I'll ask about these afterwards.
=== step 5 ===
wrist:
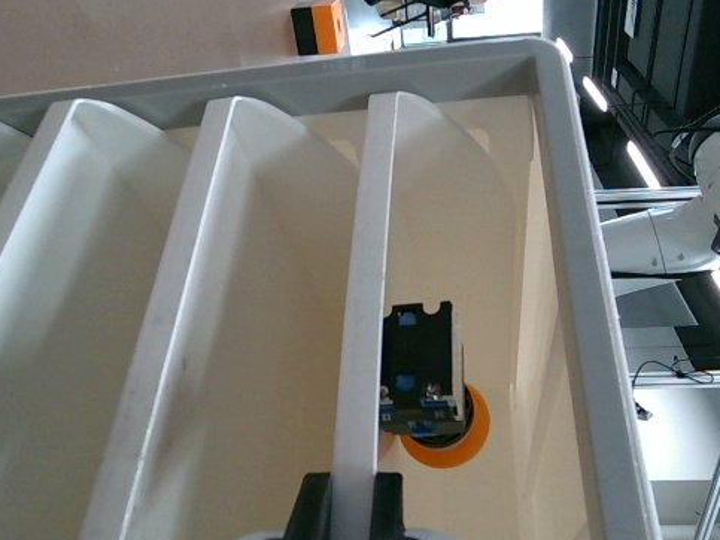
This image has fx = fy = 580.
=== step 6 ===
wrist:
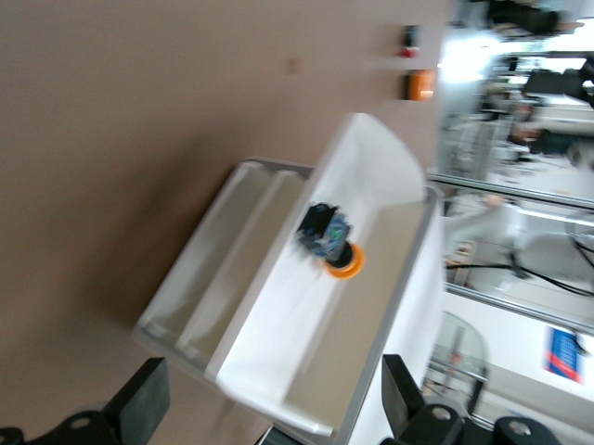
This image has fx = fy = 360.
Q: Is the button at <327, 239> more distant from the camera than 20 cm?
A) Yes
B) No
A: A
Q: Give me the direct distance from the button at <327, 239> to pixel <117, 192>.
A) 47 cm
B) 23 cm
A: B
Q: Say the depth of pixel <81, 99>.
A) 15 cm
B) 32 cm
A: B
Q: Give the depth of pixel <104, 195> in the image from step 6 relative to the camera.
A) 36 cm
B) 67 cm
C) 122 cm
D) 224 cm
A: A
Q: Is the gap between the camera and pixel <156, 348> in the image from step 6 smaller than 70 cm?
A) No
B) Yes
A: B
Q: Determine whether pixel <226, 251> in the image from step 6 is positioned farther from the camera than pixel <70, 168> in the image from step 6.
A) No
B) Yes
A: B
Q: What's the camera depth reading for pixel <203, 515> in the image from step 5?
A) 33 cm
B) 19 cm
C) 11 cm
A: B
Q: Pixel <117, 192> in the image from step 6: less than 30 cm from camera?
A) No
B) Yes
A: A
